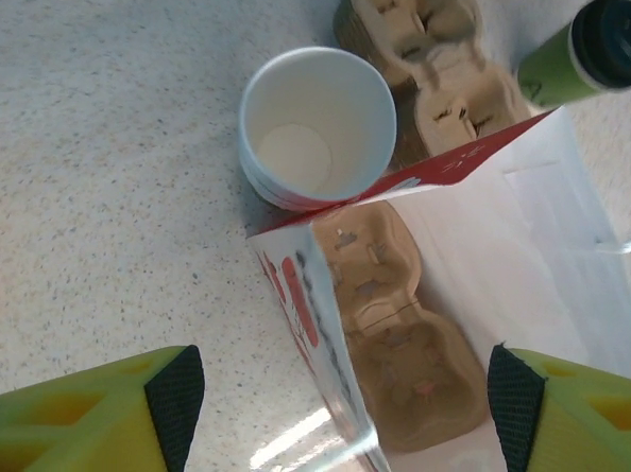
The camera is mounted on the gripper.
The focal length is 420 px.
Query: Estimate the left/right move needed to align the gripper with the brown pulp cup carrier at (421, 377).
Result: Right by 6.5 cm.
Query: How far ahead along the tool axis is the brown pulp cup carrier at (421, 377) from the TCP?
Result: 18.6 cm.
